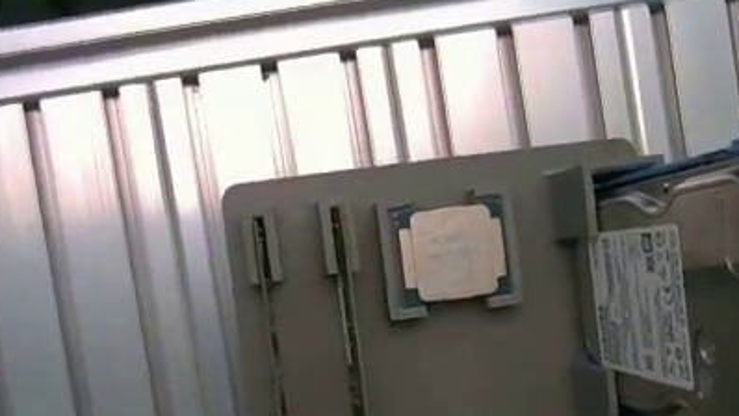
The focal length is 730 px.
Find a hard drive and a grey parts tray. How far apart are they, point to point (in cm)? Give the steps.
Hard drive: pixel (723, 320), depth ≈ 24.7 cm
Grey parts tray: pixel (381, 390), depth ≈ 36.1 cm
Gap across the image ≈ 10.8 cm
Depth gap = 36.1 - 24.7 = 11.4 cm
Total distance = sqrt(gap across the image^2 + depth gap^2) = sqrt(10.8^2 + 11.4^2) = 15.7 cm
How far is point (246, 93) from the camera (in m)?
0.365
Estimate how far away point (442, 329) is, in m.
0.361
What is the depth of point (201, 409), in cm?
36.6
